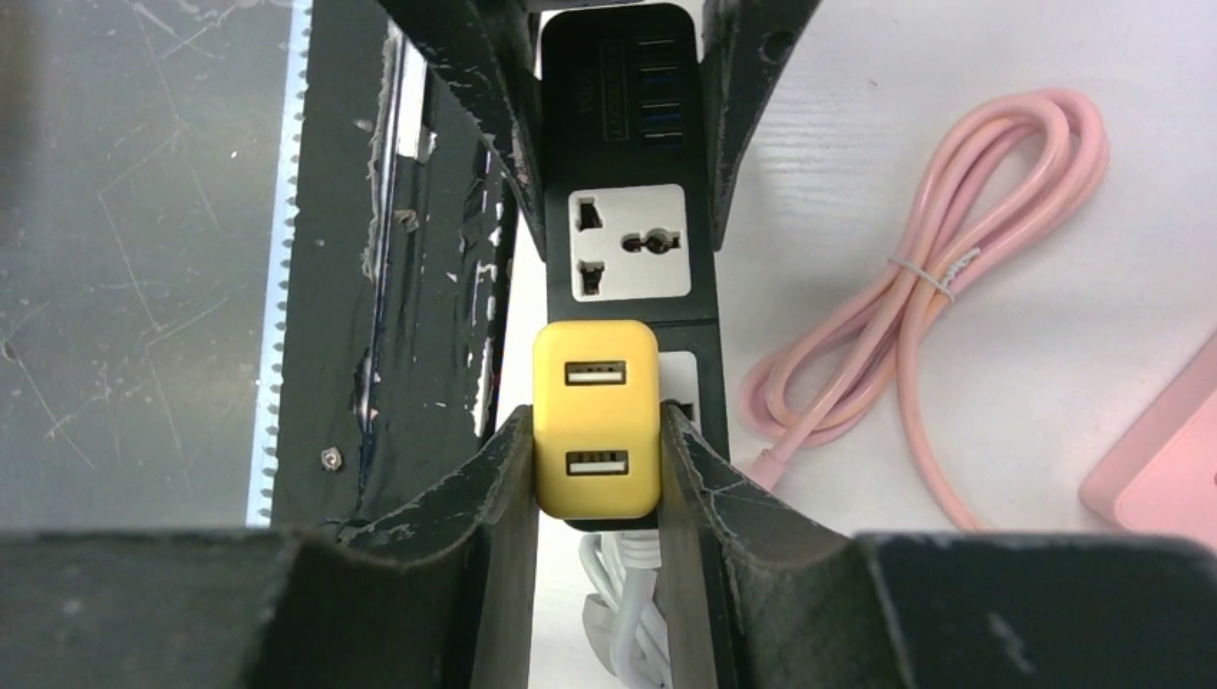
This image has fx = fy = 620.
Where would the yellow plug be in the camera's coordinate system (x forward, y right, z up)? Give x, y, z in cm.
(12.7, -0.2, -0.2)
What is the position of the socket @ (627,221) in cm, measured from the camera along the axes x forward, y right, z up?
(18.0, 0.7, 3.6)
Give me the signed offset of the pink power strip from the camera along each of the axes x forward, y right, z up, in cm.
(21.3, 18.9, -4.8)
